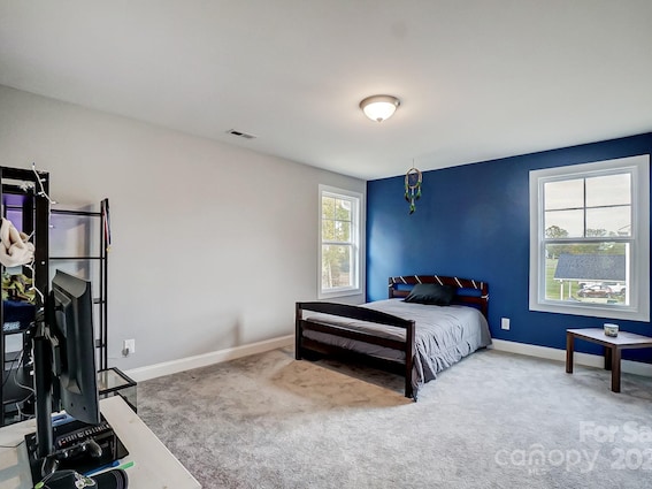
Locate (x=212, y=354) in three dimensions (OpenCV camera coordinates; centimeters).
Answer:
(-121, 117, 393)

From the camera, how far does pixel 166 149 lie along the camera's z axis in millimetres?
3614

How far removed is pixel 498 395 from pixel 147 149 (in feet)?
12.6

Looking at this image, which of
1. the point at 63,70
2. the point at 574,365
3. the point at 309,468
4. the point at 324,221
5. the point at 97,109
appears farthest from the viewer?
the point at 324,221

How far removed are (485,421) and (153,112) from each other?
3620 millimetres

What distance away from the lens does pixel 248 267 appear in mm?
4350

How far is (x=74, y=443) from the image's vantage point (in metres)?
1.14

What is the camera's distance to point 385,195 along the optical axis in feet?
19.3

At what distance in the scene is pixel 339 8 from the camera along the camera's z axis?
1832mm

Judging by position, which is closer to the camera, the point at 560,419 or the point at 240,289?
the point at 560,419

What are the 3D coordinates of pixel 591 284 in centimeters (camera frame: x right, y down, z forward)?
(289, 44, 399)

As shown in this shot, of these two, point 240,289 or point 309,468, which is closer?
point 309,468

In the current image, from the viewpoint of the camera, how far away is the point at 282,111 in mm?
3165

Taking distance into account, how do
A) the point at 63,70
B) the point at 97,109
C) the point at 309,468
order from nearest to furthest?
the point at 309,468
the point at 63,70
the point at 97,109

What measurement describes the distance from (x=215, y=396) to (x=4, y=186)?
2.07 metres

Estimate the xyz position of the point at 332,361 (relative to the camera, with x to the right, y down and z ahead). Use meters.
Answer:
(0.08, 1.27, 3.99)

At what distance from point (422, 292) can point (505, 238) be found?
1.23 m

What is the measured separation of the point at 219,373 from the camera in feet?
11.9

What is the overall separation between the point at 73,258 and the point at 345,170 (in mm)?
3577

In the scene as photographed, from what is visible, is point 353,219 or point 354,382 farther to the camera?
point 353,219

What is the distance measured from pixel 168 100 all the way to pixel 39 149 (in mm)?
1049

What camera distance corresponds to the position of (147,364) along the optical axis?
3.46 metres

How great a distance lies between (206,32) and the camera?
2063 millimetres
